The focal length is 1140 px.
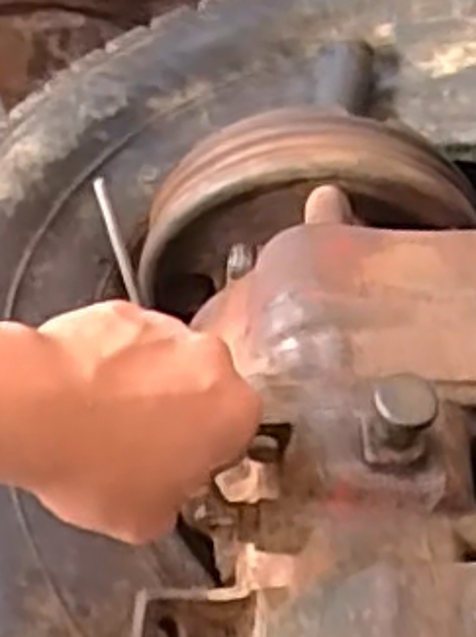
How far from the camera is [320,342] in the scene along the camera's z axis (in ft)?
1.835

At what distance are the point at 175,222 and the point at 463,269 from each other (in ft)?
0.607

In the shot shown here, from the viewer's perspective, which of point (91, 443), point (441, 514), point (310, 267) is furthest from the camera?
point (310, 267)

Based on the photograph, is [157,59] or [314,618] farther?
[157,59]

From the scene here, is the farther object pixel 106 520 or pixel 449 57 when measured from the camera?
pixel 449 57

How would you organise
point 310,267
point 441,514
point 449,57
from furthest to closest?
1. point 449,57
2. point 310,267
3. point 441,514

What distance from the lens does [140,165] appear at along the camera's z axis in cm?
80.4

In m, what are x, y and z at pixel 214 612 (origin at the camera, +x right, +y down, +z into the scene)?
(-0.011, 0.146, 0.584)

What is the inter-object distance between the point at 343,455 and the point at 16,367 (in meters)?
0.174

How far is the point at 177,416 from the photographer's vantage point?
1.471ft

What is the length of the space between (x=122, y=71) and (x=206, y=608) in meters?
0.390

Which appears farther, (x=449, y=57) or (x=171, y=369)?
(x=449, y=57)

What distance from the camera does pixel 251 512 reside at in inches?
20.21

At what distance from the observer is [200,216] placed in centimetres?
67.8

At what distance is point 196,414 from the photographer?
0.453 meters

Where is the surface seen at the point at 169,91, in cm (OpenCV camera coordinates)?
(-4.8, -15.9, 79.3)

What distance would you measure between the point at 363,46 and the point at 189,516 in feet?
1.234

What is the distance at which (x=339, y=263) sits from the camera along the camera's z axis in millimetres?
585

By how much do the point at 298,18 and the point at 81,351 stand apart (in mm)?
464

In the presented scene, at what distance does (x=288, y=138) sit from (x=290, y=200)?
0.037 meters

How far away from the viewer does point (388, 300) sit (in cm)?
57.5

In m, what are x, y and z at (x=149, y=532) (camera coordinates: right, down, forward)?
(-0.034, 0.085, 0.467)

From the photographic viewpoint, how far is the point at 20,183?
75.0cm
